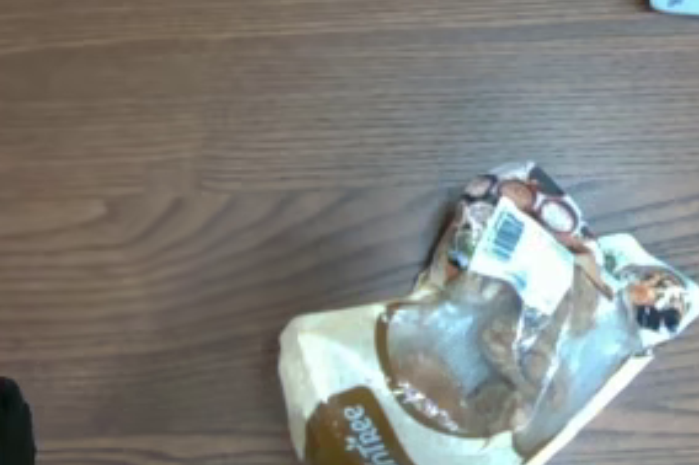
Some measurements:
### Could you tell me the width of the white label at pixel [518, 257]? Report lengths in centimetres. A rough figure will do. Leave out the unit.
3

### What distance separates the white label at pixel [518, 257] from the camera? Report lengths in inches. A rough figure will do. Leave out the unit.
16

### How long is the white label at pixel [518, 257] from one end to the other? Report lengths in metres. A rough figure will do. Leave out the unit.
0.05

